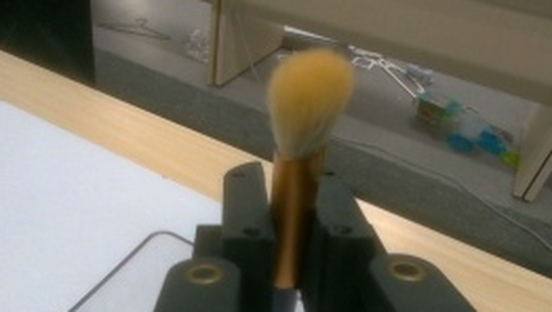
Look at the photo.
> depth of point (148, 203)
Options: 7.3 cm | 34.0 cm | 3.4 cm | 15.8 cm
34.0 cm
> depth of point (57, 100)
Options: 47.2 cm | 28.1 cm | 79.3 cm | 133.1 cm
47.2 cm
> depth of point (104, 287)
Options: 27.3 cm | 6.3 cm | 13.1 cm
27.3 cm
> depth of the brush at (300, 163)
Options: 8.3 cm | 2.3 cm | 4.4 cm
8.3 cm
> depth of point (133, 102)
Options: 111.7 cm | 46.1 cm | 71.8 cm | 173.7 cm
173.7 cm
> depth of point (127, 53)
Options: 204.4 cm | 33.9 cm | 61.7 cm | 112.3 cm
204.4 cm
